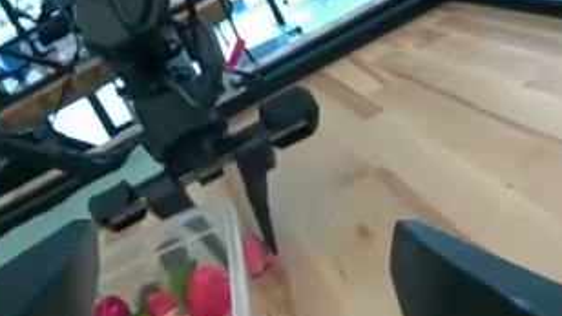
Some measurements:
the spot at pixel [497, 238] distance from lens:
37cm
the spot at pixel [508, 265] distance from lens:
9cm
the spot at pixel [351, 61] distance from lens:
75cm
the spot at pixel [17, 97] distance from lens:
190cm
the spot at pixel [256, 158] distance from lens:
43cm
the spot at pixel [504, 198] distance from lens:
39cm
